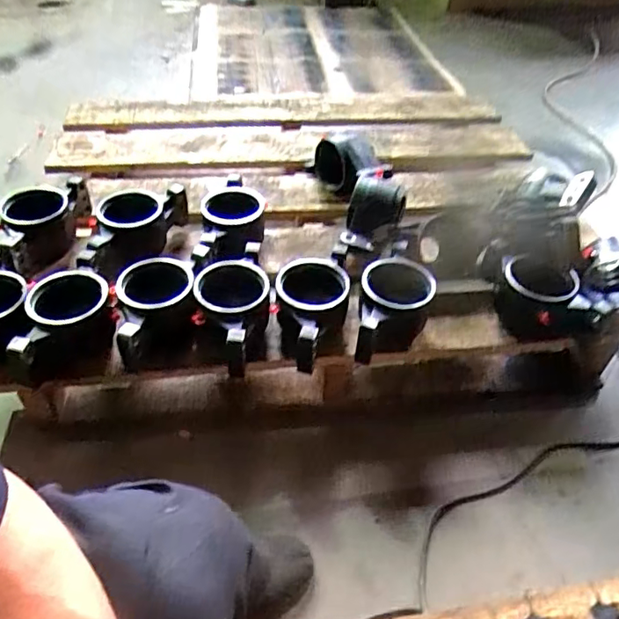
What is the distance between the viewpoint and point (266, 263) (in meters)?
1.024

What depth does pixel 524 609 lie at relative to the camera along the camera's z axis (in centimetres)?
63.9

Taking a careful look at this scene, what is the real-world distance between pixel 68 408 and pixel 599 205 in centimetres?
147.0

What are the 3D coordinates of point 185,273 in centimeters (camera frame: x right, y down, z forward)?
(-19.6, -5.6, 86.2)

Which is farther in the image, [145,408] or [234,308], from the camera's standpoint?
[145,408]

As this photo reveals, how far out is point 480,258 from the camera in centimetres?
101.4

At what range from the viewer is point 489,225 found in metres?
1.065

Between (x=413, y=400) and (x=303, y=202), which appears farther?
(x=303, y=202)

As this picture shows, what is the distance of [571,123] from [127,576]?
210.3cm

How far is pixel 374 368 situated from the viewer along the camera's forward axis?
3.341 feet

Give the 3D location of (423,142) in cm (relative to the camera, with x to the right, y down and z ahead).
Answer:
(32.9, -48.4, 158.4)

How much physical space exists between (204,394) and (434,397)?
0.418 metres

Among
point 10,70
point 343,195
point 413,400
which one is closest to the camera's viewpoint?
point 413,400

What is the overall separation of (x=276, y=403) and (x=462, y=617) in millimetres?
452

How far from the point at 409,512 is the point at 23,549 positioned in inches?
26.52

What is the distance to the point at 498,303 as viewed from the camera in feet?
3.146

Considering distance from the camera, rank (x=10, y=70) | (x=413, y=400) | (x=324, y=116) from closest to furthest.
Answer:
(x=413, y=400)
(x=324, y=116)
(x=10, y=70)

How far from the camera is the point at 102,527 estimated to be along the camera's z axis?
309mm

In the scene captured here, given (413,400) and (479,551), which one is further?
(413,400)

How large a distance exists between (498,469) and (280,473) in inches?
13.75

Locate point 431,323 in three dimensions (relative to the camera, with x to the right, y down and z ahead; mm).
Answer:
(213, 24, 958)

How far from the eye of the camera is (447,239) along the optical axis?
107.2cm

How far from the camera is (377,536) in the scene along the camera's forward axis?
31.52 inches
